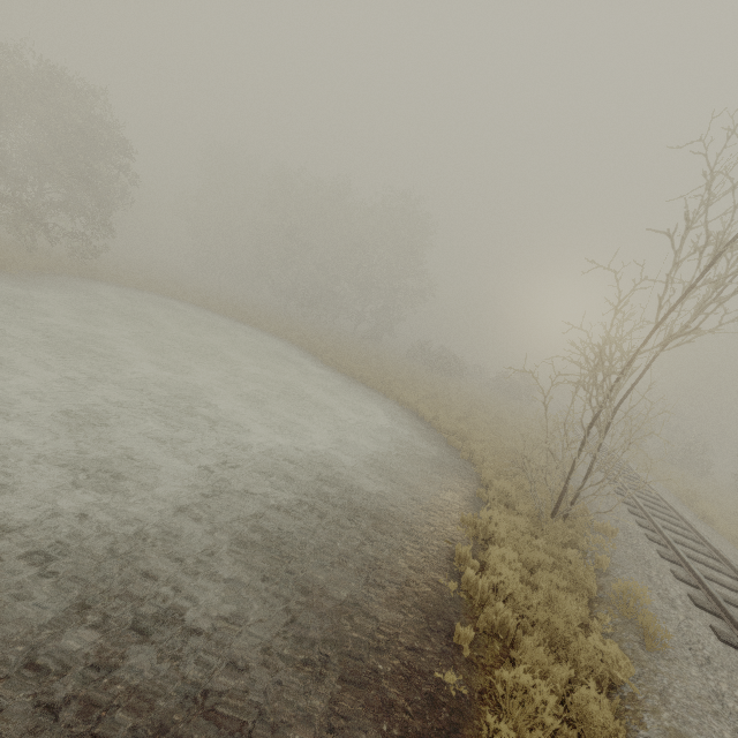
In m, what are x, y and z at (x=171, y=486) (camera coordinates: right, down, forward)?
(-3.57, 2.11, 6.65)

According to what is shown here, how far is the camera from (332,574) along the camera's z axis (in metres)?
5.79

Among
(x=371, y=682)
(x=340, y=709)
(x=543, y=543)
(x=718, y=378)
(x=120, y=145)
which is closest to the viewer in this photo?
(x=340, y=709)

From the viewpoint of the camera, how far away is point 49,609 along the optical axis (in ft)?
13.0

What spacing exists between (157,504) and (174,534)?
0.80 meters

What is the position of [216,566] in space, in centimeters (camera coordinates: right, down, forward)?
(-216, 279, 521)

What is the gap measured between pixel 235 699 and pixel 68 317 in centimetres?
1625

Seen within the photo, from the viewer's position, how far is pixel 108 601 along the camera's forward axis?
4.24 meters

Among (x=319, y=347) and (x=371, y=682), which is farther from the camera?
(x=319, y=347)

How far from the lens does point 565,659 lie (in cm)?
517

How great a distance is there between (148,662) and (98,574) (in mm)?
1385

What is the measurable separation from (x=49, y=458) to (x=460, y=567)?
7.54 meters

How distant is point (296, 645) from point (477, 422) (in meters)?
15.4

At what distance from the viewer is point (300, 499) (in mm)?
7574

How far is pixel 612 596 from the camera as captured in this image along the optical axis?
6.46 metres

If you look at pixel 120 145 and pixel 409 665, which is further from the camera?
pixel 120 145

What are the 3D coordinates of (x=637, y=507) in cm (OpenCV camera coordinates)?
(900, 466, 1238)

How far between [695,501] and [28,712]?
22043mm

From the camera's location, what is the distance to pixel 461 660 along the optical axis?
5.00 metres

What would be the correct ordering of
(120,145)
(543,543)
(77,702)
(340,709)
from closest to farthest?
(77,702) < (340,709) < (543,543) < (120,145)

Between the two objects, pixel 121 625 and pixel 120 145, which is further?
pixel 120 145

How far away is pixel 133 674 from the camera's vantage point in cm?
362
